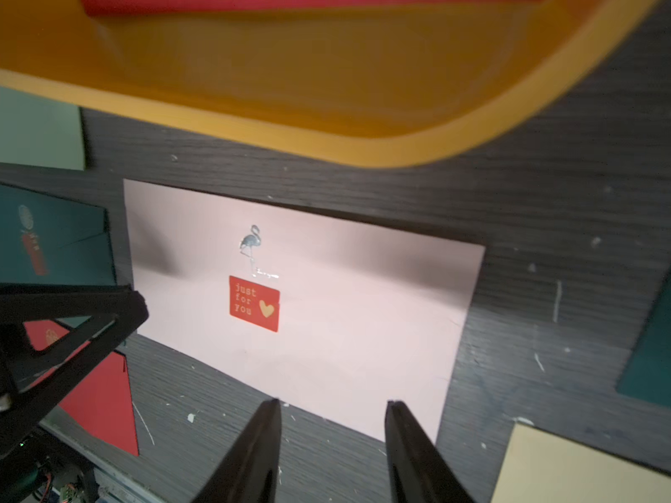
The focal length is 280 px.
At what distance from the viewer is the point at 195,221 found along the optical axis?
179 millimetres

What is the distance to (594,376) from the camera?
0.366ft

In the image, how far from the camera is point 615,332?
10.5cm

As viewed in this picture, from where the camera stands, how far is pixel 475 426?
0.137m

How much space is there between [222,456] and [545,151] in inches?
11.18

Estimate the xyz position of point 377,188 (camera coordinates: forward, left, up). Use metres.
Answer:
(0.129, -0.019, 0.027)

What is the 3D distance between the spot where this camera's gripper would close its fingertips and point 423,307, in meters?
0.061

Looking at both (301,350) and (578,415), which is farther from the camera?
(301,350)

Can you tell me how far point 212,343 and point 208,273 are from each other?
49 millimetres

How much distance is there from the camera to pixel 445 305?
0.422 ft

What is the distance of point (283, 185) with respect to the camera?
5.84 inches

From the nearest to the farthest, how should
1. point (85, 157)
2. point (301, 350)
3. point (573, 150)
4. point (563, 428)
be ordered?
point (573, 150) → point (563, 428) → point (301, 350) → point (85, 157)

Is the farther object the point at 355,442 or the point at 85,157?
the point at 85,157

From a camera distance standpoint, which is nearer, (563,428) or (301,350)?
(563,428)

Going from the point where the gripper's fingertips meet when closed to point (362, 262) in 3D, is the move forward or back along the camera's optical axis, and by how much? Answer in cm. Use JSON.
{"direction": "forward", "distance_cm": 4.5}

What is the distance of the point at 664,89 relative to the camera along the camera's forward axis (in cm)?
8.6

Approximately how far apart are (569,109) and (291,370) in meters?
0.178

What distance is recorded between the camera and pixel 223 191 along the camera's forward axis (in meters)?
0.165

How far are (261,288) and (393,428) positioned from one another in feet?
0.362

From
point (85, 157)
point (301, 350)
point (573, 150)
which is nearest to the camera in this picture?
point (573, 150)

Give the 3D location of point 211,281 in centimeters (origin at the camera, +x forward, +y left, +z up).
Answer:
(18.7, 8.1, -1.8)

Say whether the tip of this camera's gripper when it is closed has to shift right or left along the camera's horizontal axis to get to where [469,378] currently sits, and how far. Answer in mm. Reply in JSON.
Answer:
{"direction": "right", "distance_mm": 61}

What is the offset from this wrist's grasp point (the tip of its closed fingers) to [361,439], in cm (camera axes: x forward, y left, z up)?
(7.3, -1.3, -5.4)

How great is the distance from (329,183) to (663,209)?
123 millimetres

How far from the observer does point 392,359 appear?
0.147 m

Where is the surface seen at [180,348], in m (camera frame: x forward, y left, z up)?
(0.218, 0.118, -0.069)

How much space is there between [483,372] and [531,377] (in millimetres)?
19
